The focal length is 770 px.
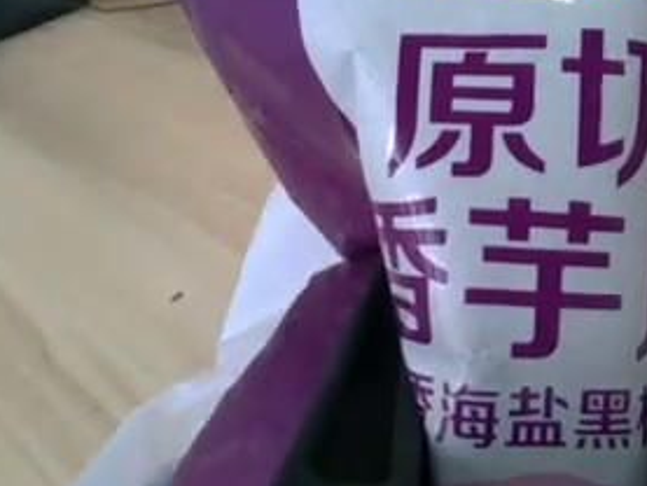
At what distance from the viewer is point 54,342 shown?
1.260 feet

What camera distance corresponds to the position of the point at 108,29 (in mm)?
679

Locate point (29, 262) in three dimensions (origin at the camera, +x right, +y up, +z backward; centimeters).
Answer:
(-15.0, -1.1, -43.7)

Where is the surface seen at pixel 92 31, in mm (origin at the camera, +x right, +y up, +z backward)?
(-182, 171, -678)

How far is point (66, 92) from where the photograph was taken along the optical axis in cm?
59.6

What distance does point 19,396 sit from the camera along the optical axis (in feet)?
1.18

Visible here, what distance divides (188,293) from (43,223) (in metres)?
0.12

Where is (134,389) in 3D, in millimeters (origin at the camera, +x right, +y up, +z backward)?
(-79, -64, -349)

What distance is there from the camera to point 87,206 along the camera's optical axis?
18.55 inches

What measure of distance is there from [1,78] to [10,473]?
0.39m

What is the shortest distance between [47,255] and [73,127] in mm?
141

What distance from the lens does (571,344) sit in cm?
7.6

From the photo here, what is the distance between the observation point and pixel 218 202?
45.3 cm

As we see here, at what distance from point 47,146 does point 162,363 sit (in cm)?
23.6

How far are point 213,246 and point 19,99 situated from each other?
25.6cm

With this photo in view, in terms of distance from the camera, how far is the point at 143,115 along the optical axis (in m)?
0.55

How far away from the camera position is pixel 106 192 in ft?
1.57
